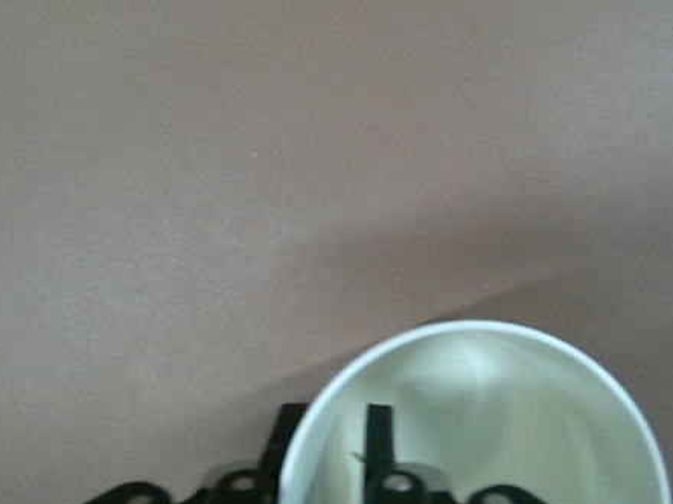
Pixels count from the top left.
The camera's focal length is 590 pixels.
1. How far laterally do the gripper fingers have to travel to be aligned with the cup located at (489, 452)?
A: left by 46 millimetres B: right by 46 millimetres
B
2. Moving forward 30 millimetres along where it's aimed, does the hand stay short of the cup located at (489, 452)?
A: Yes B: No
B
